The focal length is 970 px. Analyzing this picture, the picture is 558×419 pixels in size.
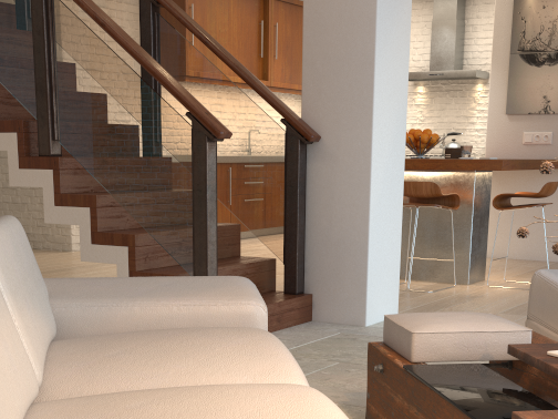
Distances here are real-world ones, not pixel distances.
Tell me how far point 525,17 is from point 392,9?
4034mm

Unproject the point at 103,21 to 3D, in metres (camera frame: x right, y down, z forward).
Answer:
(-0.87, -0.90, 5.07)

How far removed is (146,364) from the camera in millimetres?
2450

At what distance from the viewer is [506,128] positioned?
9348 mm

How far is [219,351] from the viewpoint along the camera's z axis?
2.54 metres

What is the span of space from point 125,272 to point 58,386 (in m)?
2.76

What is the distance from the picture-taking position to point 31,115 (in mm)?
5792

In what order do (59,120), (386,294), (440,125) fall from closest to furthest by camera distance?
(59,120) → (386,294) → (440,125)

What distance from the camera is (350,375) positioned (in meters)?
4.23

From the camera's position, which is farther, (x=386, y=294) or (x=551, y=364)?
(x=386, y=294)

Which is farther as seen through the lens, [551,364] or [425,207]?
[425,207]

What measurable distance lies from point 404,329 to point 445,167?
4009 mm

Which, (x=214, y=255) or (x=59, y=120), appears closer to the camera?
(x=214, y=255)

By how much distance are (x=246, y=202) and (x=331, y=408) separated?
153 inches

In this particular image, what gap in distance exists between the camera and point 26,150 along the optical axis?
5.41 metres

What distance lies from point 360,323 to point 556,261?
4188mm

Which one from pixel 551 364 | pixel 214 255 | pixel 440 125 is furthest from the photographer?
pixel 440 125

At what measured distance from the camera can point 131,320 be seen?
3.06 meters

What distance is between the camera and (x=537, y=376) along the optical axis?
3.07 m

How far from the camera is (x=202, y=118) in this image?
4.79 m

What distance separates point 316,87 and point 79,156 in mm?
1360

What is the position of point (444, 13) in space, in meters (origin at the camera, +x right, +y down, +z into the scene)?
(1.95, -2.24, 12.20)

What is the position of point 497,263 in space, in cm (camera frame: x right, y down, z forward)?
(200, 49, 895)
